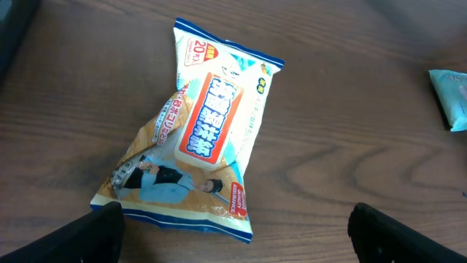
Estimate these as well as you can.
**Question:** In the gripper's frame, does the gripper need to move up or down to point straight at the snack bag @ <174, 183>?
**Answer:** down

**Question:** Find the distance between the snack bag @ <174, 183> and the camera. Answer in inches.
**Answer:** 8.0

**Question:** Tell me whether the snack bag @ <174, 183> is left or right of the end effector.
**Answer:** left

